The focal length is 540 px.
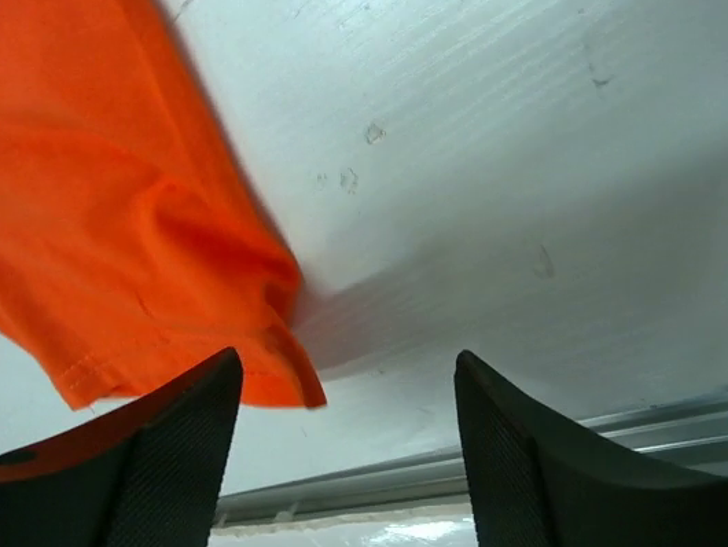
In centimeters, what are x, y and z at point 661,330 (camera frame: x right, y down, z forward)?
(7.6, 1.5, 13.5)

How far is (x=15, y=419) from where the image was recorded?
0.959 ft

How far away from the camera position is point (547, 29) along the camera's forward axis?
0.348ft

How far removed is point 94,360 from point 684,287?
211 mm

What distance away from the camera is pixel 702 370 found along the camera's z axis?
138mm

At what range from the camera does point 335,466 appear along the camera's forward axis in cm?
21.9

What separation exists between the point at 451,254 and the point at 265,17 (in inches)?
2.83

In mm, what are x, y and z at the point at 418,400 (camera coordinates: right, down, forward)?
(18, 43, 179)

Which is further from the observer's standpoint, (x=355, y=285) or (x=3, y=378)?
(x=3, y=378)

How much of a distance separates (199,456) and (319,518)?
0.500 ft

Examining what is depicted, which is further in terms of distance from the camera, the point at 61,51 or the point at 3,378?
the point at 3,378

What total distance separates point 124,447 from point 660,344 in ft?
0.418

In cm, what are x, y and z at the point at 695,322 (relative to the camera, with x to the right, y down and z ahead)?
(8.2, 1.2, 13.1)

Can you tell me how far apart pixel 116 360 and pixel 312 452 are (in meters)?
0.087

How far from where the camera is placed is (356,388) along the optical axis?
186mm

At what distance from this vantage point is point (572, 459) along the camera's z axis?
0.075 m

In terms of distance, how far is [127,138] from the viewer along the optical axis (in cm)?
14.9

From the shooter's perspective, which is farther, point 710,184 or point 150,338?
point 150,338

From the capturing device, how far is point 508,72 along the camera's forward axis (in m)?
0.113

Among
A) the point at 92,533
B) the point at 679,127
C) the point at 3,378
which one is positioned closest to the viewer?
the point at 92,533

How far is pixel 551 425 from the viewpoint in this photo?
3.62 inches

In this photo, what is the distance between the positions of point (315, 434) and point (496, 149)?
5.36 inches

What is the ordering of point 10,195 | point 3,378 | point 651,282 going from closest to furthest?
point 651,282 < point 10,195 < point 3,378
